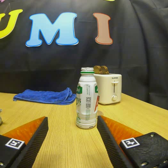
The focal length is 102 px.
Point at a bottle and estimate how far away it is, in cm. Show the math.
Location: (86, 99)
Endpoints: (76, 97), (98, 99)
Apparent size = √((98 - 76)² + (99 - 97)²) = 22 px
True size ≈ 6.1 cm
Depth = focal length × true size / apparent size = 102 × 6.1 / 22 = 28.3 cm
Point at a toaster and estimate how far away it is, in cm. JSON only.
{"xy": [110, 87], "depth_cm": 46.1}
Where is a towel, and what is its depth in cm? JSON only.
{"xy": [44, 97], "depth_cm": 52.9}
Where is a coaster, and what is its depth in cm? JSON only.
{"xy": [99, 113], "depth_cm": 37.5}
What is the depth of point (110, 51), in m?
0.692
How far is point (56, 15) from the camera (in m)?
0.630
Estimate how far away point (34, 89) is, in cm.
66.4
